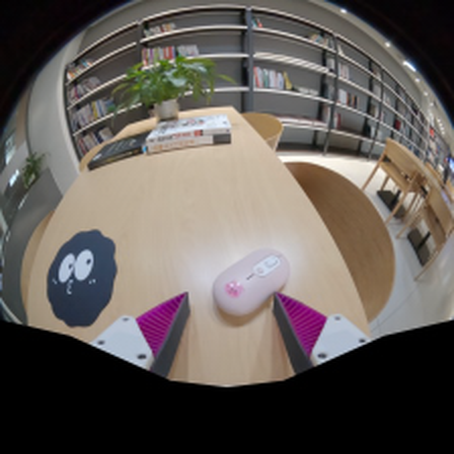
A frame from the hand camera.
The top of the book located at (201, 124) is 5.4 cm above the tabletop.
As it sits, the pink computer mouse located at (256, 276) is 3.9 cm tall.
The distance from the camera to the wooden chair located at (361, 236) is 34.8 cm.
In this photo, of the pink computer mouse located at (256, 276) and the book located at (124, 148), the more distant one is the book.
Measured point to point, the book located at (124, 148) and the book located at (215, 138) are 31.5 cm apart.
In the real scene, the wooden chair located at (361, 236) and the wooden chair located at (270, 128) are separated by 70.9 cm, point to point.
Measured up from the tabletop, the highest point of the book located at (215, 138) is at 3.3 cm.
